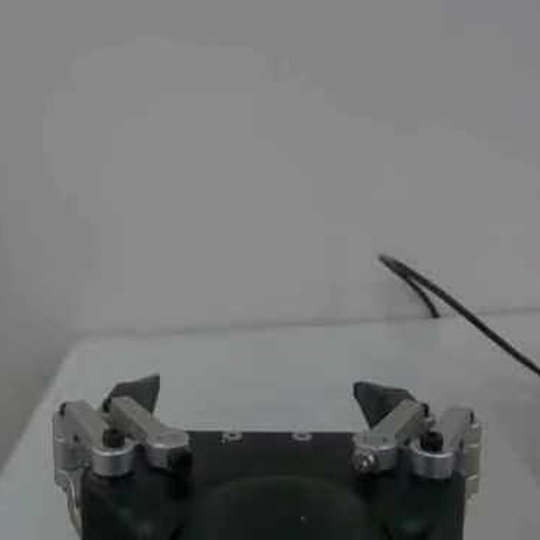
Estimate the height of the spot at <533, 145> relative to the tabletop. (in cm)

20.6 cm.

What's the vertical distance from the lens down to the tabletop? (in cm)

28.9 cm.

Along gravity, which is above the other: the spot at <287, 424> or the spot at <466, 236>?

The spot at <466, 236>.

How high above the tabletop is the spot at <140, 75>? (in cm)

29.5 cm.

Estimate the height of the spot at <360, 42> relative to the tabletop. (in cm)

31.6 cm.

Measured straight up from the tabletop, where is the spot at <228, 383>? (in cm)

0.0 cm.

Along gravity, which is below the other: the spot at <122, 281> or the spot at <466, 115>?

The spot at <122, 281>.

